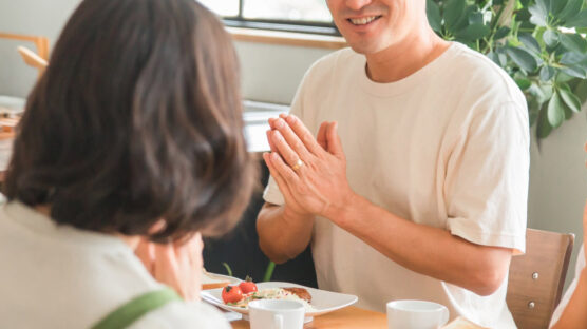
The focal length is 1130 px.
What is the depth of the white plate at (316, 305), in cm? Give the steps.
Edge pixels: (202, 297), (357, 299)
Physical size ~ 25.4 cm
Size in the image = sqrt((357 - 202)**2 + (299 - 297)**2) = 155 px
Distance from the camera = focal length * physical size / size in the image = 1130 * 25.4 / 155 = 185.2 cm
